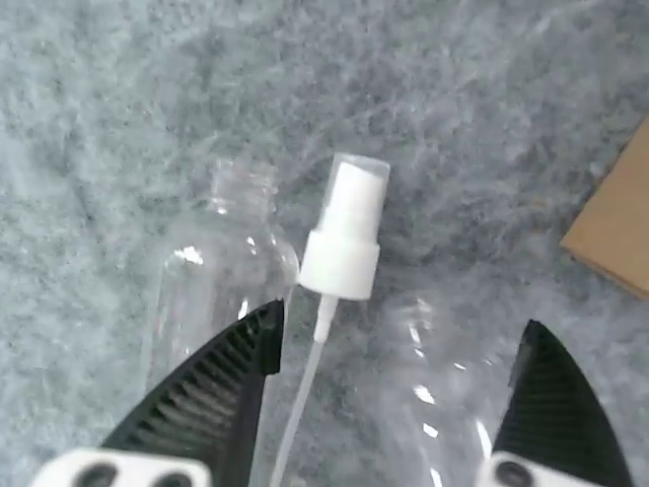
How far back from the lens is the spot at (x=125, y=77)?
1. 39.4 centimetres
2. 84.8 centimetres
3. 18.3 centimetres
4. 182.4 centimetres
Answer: 3
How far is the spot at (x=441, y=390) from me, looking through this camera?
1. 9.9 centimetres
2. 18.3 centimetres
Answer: 2
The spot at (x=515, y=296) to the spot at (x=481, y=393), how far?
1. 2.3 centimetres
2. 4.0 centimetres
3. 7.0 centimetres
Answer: 2
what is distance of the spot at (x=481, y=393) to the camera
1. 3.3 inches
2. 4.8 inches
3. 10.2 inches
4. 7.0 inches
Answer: 4
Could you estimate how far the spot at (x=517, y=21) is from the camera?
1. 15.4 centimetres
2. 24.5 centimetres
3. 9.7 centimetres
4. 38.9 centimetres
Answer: 1
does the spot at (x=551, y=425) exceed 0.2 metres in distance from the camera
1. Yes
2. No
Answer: 2
